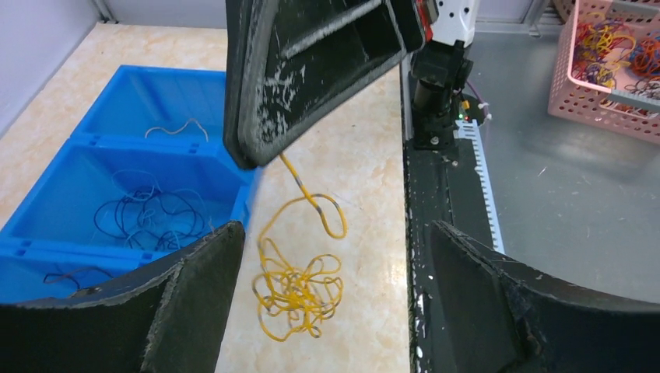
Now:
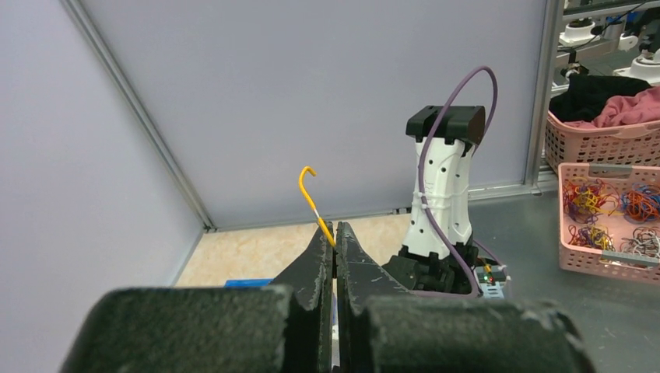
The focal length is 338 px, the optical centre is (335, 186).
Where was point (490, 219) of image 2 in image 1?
[479, 54]
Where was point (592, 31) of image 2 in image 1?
out of view
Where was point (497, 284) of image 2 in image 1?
[474, 121]
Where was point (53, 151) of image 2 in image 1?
out of view
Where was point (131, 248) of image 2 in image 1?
out of view
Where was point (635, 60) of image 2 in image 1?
out of view
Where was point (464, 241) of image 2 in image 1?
[465, 42]
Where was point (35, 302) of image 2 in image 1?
out of view
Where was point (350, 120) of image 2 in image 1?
out of view
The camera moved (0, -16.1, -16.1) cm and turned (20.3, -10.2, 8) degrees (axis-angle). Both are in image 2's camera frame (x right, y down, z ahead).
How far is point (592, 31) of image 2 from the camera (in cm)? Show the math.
In image 1: out of view, so can't triangulate
Depth by eye: about 86.6 cm
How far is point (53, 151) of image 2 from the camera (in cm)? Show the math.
In image 1: out of view, so can't triangulate
Depth by eye: about 69.0 cm
